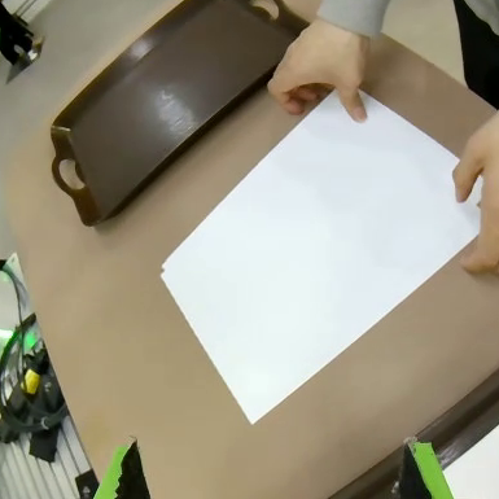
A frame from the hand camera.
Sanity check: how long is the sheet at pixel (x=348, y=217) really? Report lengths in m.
0.318 m
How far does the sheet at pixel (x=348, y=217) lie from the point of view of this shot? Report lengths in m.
0.450 m
